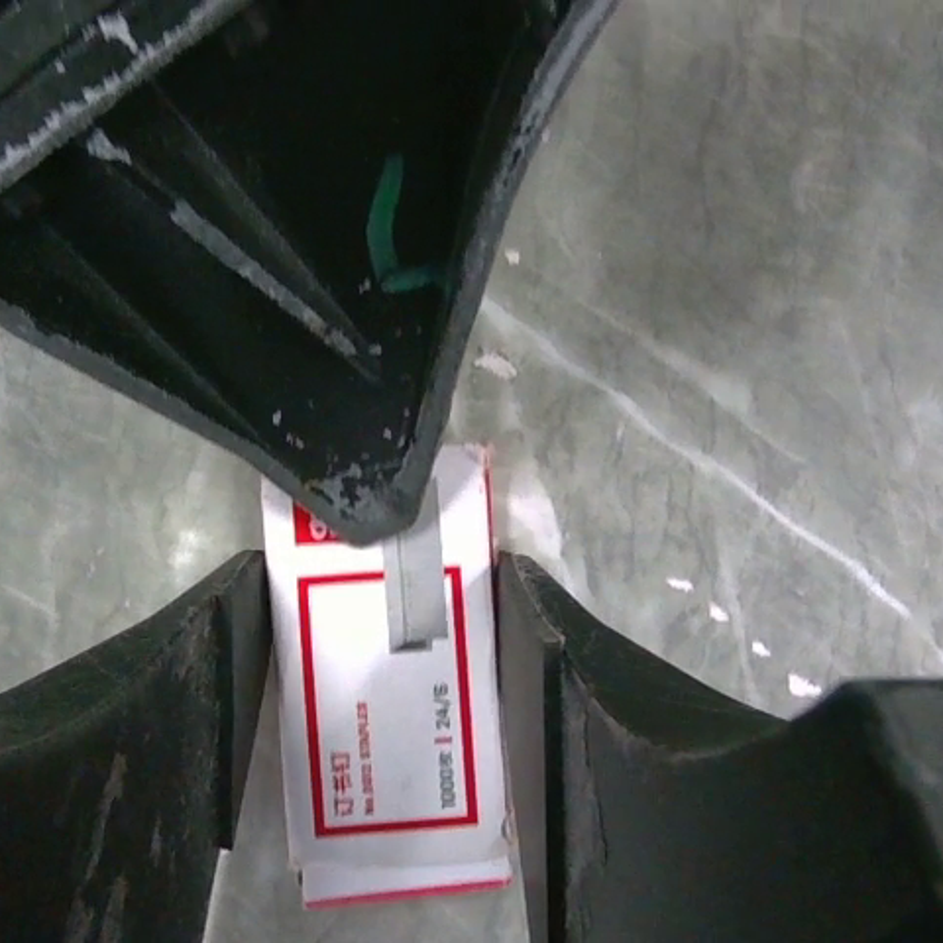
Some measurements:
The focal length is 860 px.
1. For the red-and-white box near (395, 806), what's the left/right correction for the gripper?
Something like 0.1 inches to the right.
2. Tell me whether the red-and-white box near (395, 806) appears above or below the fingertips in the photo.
The red-and-white box near (395, 806) appears below the fingertips in the photo.
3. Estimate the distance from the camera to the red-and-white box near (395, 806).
It's 5.5 inches away.
